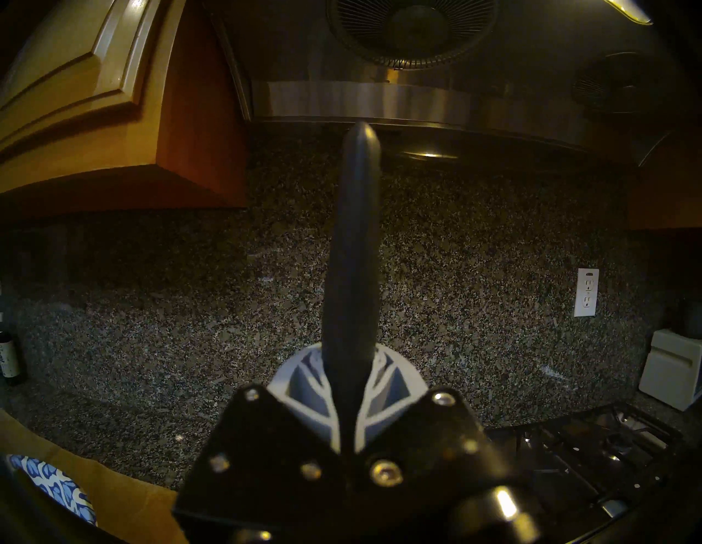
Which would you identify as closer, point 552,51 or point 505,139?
point 552,51

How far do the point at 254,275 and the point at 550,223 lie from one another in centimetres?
63.0

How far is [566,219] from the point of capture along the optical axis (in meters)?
0.530

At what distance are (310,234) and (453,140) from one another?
1.069ft

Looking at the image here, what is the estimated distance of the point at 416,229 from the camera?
520 mm

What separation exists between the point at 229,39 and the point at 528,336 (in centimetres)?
76.4

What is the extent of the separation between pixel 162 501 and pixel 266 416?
458 mm

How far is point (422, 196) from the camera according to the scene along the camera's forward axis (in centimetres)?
51.6

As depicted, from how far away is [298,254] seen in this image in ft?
1.693

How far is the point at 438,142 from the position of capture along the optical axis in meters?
0.487

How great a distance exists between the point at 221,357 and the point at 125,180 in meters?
0.379

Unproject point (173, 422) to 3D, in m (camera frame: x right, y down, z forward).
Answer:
(-0.375, 0.332, 0.517)

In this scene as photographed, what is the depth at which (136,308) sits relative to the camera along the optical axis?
513 millimetres

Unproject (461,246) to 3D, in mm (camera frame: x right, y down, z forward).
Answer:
(231, -47, 526)

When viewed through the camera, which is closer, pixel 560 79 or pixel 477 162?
pixel 560 79

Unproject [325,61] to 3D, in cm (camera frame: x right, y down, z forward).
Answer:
(-3.2, -31.6, 37.1)

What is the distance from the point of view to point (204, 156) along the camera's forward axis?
0.327m

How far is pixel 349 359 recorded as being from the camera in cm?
9.4

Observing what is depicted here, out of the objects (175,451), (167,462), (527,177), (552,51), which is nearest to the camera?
(552,51)

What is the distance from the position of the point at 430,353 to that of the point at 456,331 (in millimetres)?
71

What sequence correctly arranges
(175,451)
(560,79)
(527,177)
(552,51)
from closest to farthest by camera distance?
(552,51), (560,79), (175,451), (527,177)

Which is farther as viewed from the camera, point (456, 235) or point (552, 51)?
point (456, 235)

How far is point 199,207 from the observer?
490 millimetres
